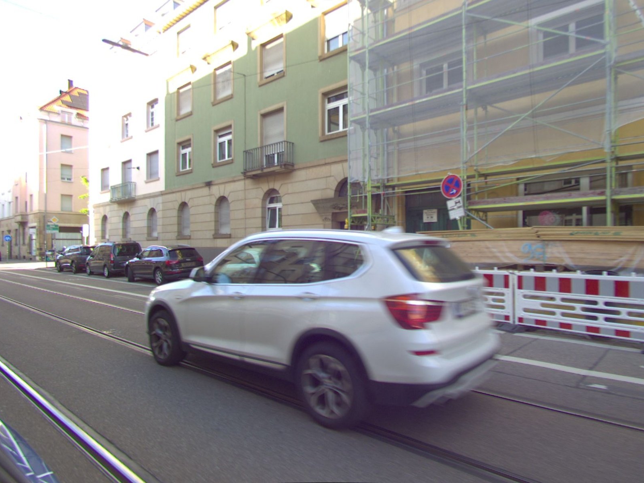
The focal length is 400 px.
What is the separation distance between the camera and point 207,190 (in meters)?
21.6

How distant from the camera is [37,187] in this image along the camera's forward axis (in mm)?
43594

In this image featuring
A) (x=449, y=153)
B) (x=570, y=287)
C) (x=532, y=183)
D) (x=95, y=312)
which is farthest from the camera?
(x=449, y=153)

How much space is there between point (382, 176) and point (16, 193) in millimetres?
50118

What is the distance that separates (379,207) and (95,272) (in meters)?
16.3

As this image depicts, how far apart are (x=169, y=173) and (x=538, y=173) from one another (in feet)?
67.1

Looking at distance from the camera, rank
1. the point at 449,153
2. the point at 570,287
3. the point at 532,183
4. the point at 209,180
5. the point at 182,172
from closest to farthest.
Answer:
the point at 570,287
the point at 532,183
the point at 449,153
the point at 209,180
the point at 182,172

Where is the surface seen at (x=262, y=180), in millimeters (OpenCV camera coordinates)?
(-2701, -2744, 18470)

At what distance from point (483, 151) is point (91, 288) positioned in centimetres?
1562

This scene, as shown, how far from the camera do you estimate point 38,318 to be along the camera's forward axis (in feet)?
30.0

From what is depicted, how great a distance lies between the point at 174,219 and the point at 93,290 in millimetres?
8393

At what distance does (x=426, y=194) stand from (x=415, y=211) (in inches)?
25.5

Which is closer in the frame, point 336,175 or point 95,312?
point 95,312

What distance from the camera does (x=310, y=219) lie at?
647 inches

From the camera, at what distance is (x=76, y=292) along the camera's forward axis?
15.0 meters

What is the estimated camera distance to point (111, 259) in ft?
67.6

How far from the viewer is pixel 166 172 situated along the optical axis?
2465 cm

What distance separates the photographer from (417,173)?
13.1 m

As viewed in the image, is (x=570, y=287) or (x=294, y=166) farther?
(x=294, y=166)

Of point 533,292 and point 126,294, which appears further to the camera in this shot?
point 126,294

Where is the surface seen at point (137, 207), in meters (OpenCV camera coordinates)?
(-12.34, -2.26, 27.26)

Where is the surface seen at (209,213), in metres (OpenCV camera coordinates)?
(-5.97, -1.42, 21.47)

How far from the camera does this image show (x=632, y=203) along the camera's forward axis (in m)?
8.73
